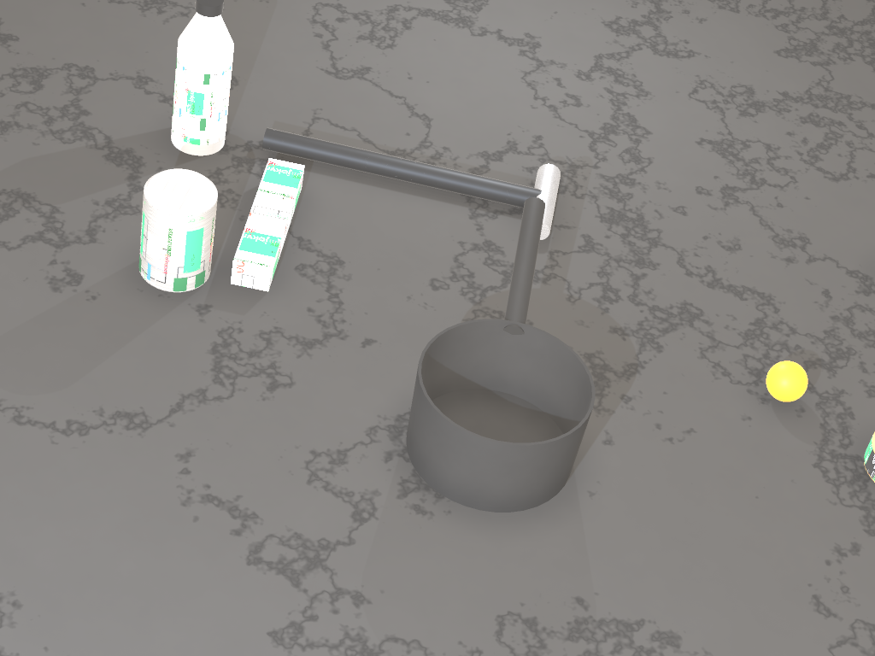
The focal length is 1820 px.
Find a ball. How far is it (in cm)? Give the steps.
Location: (786, 381)
Edges: (768, 390), (805, 372)
Size in pixels = √((805 - 768)² + (390 - 372)²) = 41 px
Real size ≈ 4.2 cm
Depth = focal length × real size / size in pixels = 1820 × 4.2 / 41 = 186.4 cm
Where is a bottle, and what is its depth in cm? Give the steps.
Location: (202, 82)
Edges: (175, 75), (229, 79)
Size in pixels = √((229 - 175)² + (79 - 75)²) = 54 px
Real size ≈ 5.9 cm
Depth = focal length × real size / size in pixels = 1820 × 5.9 / 54 = 198.9 cm
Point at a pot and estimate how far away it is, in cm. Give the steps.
Location: (500, 401)
Edges: (441, 331), (593, 383)
Size in pixels = √((593 - 441)² + (383 - 331)²) = 161 px
Real size ≈ 15.5 cm
Depth = focal length × real size / size in pixels = 1820 × 15.5 / 161 = 175.2 cm
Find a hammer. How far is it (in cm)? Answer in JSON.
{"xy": [420, 172], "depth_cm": 205.7}
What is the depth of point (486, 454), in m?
1.67
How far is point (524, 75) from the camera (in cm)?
227.3
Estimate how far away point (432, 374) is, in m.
1.78
